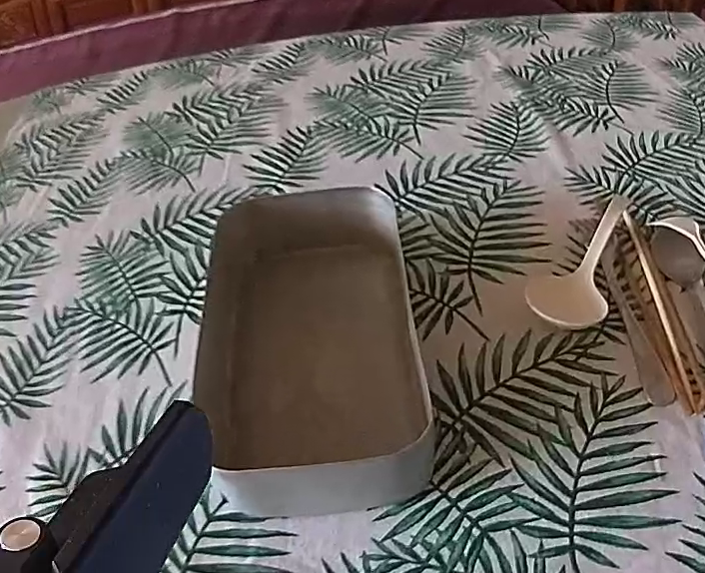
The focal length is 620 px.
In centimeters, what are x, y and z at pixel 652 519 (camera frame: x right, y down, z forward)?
(15.2, 12.7, 28.0)

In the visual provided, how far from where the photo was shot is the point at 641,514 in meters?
0.283

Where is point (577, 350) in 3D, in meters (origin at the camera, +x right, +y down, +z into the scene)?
(0.140, 0.042, 0.366)

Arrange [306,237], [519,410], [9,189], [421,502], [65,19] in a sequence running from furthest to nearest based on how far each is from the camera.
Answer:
[65,19] > [9,189] > [306,237] > [519,410] > [421,502]

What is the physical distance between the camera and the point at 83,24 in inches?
50.89

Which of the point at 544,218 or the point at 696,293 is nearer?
the point at 696,293

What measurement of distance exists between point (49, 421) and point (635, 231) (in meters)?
0.443

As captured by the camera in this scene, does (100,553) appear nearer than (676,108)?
Yes

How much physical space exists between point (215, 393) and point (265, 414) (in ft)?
0.112

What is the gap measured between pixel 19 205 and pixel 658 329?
58.4 cm

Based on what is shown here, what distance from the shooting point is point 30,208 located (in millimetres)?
552

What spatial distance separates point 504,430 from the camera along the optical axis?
335 mm

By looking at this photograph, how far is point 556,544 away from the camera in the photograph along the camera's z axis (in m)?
0.281

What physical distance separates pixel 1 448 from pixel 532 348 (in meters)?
0.361

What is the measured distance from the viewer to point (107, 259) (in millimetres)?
479

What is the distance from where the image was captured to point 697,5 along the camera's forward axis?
0.820 meters

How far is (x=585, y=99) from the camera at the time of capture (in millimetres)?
582

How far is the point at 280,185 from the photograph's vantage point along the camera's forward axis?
20.67 inches

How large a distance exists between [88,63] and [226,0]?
1.130ft

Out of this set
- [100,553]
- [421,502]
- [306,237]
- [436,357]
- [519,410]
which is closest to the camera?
[100,553]

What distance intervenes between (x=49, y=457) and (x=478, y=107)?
493 mm

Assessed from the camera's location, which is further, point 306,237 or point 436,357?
point 306,237

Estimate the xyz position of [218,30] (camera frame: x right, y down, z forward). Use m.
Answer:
(-0.280, -0.493, 1.120)
